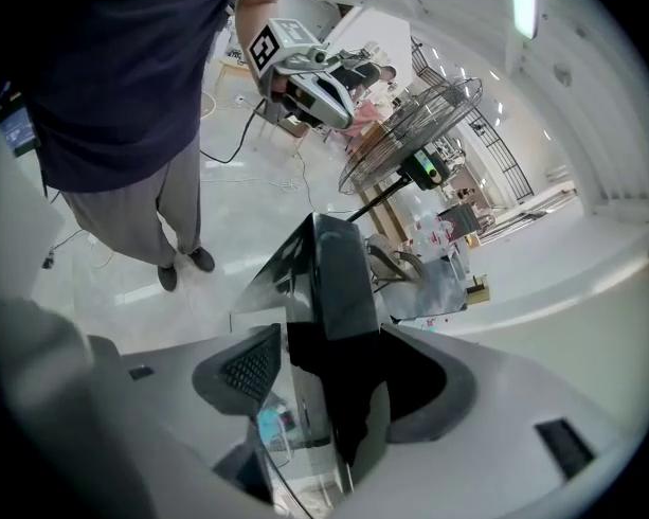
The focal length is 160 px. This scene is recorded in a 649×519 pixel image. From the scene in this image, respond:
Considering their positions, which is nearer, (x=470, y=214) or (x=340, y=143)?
(x=470, y=214)

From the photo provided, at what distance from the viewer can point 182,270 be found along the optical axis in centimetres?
77.2

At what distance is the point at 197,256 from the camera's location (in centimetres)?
78.7

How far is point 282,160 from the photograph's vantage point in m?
1.482

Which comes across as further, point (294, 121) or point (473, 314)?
point (294, 121)

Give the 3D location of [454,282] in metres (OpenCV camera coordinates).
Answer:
(1.093, 0.209, 1.115)

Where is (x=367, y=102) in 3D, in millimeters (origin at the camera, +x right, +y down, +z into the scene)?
(662, -2457, 1789)

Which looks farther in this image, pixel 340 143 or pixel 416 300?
pixel 340 143

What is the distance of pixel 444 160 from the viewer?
0.488 metres

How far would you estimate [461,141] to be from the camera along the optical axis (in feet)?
13.288

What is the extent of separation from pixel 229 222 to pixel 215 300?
52.6 centimetres

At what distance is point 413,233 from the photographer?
2.017 meters

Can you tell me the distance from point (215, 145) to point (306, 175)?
959 mm

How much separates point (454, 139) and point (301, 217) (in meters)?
7.373

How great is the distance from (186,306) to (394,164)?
130.8 centimetres

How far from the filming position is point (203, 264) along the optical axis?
814 mm

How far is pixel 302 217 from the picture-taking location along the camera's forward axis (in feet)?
4.569
